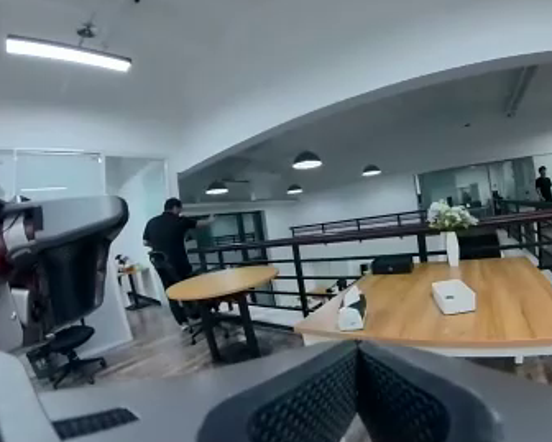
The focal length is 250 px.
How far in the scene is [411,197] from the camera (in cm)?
637.8

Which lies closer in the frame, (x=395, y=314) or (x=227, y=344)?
(x=395, y=314)

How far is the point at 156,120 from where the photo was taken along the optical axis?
371.3cm

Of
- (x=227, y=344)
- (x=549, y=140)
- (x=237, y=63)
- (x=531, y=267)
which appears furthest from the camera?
(x=549, y=140)

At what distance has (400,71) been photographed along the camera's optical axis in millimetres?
1618

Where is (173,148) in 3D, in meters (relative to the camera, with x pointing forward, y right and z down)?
(3.882, -1.614, -1.086)

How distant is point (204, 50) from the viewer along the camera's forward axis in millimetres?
3334

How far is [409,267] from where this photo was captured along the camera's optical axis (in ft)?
4.23

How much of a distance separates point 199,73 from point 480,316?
4.27 meters

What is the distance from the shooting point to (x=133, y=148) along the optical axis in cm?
350.4

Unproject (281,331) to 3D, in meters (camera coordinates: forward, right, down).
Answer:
(2.668, 0.019, 1.211)

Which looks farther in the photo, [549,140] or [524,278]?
[549,140]

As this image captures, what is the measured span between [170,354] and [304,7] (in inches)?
155.85

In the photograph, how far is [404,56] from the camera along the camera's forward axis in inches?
62.07

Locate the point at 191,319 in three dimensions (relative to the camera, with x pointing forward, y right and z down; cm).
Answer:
(331.9, -117.4, 128.8)

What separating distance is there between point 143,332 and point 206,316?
1.92 m

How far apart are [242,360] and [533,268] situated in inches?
92.75

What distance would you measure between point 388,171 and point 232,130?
5.29 metres

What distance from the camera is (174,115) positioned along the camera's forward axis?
3.89m

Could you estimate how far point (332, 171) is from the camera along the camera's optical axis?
7.96m

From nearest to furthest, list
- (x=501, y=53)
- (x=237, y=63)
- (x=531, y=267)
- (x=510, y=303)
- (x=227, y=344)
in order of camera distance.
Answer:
(x=510, y=303), (x=531, y=267), (x=501, y=53), (x=227, y=344), (x=237, y=63)

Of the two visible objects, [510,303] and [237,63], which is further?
[237,63]

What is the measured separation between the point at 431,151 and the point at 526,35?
551.7 cm
